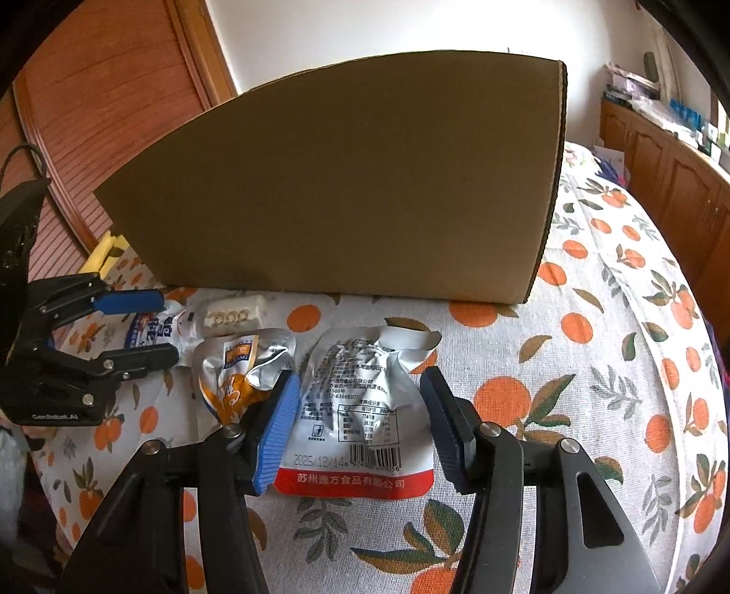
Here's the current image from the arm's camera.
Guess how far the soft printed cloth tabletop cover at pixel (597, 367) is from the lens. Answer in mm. approximately 104 mm
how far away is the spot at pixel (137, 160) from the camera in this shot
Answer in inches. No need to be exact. approximately 4 in
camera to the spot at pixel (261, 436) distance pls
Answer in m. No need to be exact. approximately 0.07 m
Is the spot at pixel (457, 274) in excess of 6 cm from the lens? yes
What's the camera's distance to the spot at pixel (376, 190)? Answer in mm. approximately 107 mm
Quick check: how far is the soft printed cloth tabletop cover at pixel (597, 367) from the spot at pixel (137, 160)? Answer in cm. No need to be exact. approximately 27 cm
